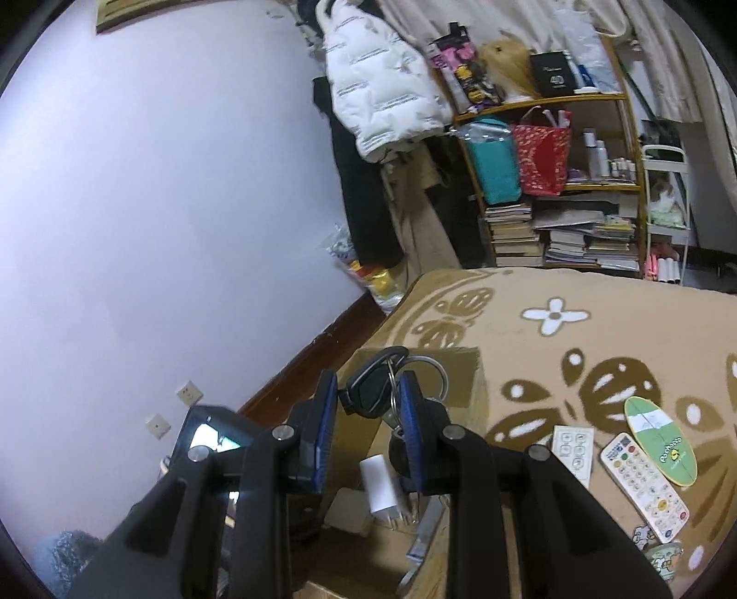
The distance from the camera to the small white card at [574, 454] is 7.8 inches.
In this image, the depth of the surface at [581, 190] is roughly 29.9 inches.
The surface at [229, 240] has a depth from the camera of 38.6 inches.
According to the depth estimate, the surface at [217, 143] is 34.3 inches from the camera.
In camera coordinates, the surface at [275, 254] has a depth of 43.8 inches.
